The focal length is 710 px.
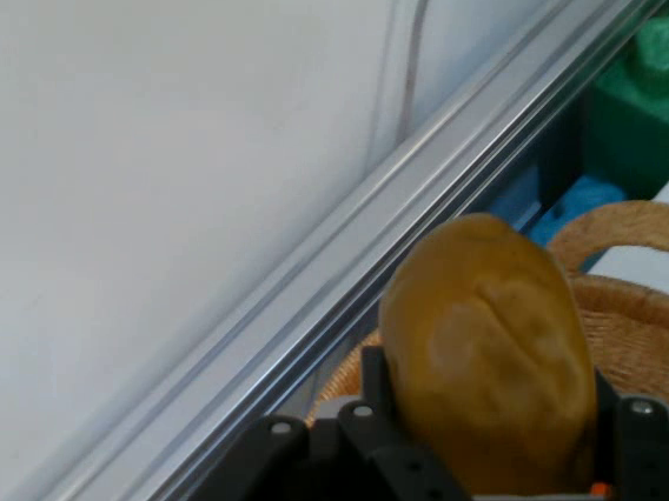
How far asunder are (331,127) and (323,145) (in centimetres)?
1.4

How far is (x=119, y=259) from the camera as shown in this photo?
0.444 m

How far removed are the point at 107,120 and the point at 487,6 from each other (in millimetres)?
345

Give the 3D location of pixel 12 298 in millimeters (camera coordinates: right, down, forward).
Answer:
(-180, 27, 403)

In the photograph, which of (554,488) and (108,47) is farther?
(108,47)

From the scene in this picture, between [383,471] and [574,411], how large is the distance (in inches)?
1.95

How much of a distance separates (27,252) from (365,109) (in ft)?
0.875

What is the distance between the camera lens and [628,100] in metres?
0.650

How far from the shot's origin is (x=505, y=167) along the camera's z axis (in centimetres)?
60.7

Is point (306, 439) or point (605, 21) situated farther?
point (605, 21)

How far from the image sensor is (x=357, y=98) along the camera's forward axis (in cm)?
53.1

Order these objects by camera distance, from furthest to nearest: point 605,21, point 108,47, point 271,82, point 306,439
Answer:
point 605,21 → point 271,82 → point 108,47 → point 306,439

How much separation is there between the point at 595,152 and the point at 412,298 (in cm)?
62.6

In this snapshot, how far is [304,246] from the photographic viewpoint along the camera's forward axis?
1.803 ft

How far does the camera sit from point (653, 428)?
12.6 cm

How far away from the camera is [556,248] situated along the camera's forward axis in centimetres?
38.0

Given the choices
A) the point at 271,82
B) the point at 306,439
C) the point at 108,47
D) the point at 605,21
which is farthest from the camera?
the point at 605,21

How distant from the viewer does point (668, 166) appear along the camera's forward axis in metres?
0.662

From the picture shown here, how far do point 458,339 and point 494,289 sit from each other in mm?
13

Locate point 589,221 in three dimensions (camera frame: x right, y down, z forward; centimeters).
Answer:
(13.2, -1.5, 37.1)

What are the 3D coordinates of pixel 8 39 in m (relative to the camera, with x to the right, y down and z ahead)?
(-0.146, -0.095, 0.325)

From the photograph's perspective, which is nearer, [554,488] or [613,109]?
[554,488]

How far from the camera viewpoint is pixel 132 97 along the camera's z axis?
38.7cm
